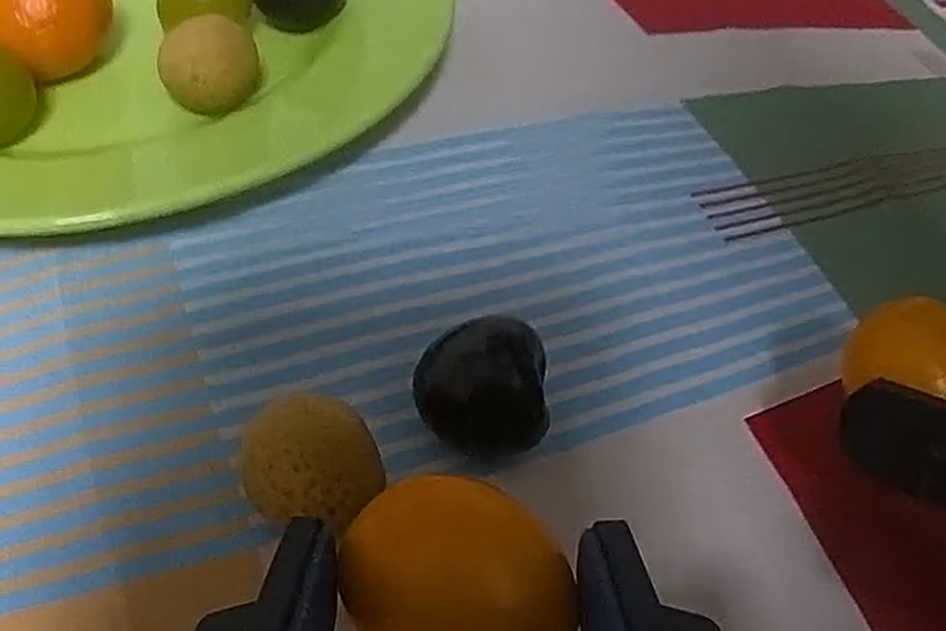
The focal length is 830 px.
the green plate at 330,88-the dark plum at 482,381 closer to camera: dark plum
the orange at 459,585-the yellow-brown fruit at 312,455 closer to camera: orange
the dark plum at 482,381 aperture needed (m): 0.026
